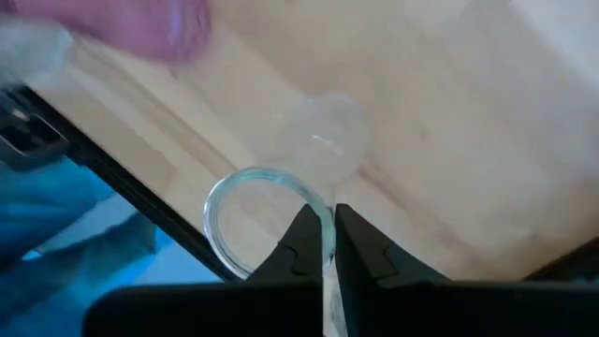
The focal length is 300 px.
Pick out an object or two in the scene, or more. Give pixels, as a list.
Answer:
- clear round glass vase (267, 217)

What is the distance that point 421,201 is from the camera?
264 mm

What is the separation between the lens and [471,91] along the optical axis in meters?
0.23

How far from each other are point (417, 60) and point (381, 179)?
0.10 meters

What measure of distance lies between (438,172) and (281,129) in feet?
0.45

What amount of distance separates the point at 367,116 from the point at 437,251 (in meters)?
0.14

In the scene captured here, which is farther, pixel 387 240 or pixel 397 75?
pixel 397 75

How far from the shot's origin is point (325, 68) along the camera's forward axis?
242 mm

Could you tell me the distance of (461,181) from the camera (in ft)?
0.82

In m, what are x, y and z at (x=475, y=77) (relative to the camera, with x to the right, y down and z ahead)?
(0.131, -0.065, 0.221)

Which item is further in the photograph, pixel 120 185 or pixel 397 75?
pixel 120 185

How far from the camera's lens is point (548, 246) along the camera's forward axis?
253mm

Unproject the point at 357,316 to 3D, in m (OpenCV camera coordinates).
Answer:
(0.014, 0.037, 0.073)

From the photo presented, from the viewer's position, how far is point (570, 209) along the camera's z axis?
0.784ft

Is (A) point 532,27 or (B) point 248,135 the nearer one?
(A) point 532,27

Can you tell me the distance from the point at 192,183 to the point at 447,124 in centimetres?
24.1

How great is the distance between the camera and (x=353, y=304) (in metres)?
0.08

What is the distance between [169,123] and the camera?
0.29m
